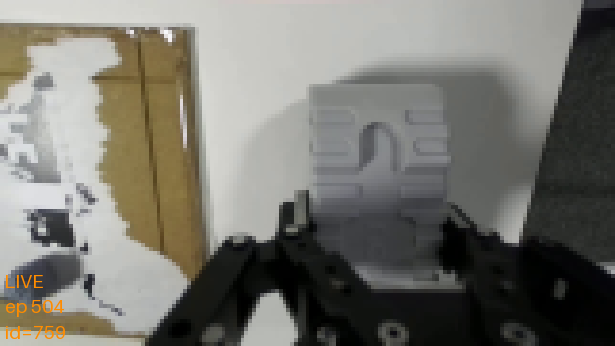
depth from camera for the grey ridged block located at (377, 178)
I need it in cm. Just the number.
13.2

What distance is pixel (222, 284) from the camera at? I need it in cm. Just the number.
9.8

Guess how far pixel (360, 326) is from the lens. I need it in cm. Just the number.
7.7

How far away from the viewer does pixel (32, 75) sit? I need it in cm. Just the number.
19.0

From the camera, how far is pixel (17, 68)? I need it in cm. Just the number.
18.9

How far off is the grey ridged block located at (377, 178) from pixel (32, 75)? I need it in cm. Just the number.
19.3

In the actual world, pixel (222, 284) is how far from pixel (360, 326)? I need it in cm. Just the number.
4.1

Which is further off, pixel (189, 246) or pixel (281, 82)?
pixel (189, 246)

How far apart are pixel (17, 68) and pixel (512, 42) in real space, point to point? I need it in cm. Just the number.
25.7

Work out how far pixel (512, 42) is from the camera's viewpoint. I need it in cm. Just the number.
16.9

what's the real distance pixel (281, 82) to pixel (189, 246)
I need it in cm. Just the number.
11.6

